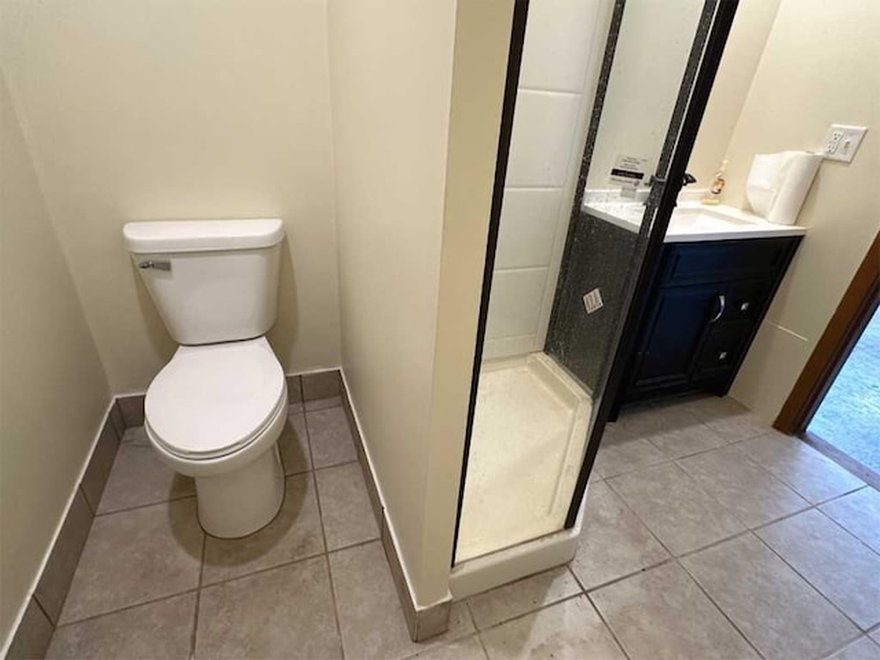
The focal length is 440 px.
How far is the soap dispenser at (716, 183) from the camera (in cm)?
212.3
